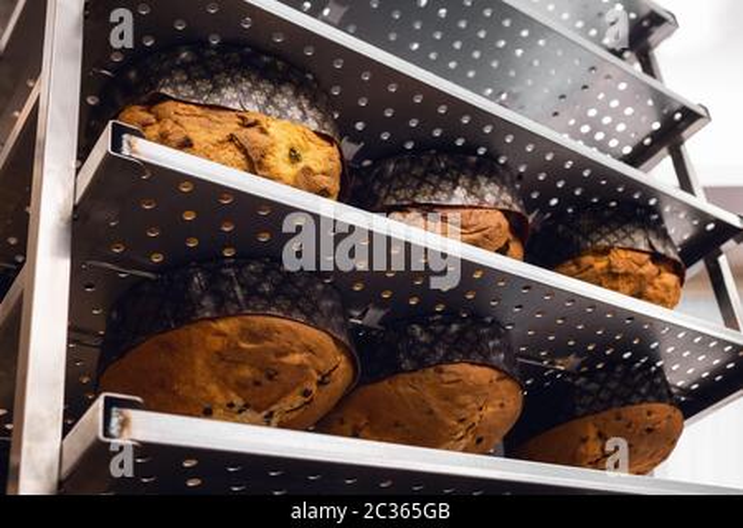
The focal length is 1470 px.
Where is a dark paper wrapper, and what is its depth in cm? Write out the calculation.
Location: (220, 301)
Opposite edges: (111, 314), (336, 291)
Span in the image = sqrt((336 - 111)**2 + (314 - 291)**2) = 226 px
Physical span ~ 19.0 cm
Distance from the camera = focal length * physical span / span in the image = 1470 * 19.0 / 226 = 123.6 cm
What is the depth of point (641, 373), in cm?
158.2
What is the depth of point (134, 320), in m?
1.241
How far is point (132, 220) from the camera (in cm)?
120.9
